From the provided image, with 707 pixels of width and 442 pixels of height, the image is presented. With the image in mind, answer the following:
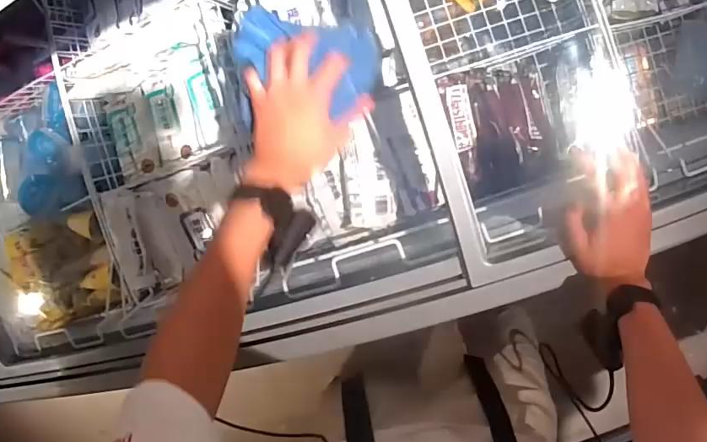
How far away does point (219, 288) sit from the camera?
0.40 metres

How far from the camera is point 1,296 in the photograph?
2.619 ft

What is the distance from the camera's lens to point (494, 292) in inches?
22.84

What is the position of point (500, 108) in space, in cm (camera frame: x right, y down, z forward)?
(23.4, -17.9, 79.3)

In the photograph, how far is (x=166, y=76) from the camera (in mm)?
819

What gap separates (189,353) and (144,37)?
606 millimetres

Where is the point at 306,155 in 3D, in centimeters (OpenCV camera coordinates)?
(-4.7, -6.5, 51.7)

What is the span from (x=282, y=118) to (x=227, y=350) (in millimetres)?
235

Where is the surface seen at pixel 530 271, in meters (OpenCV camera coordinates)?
(0.200, 0.059, 0.566)

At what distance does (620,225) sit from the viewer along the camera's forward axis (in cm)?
51.5

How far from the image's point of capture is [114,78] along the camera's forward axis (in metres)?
0.77

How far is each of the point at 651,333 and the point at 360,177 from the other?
44.9 centimetres

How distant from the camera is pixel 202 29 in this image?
2.481 feet

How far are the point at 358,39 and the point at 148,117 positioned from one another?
0.50 m

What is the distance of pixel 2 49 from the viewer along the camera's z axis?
0.86 m

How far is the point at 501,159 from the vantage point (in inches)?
31.44
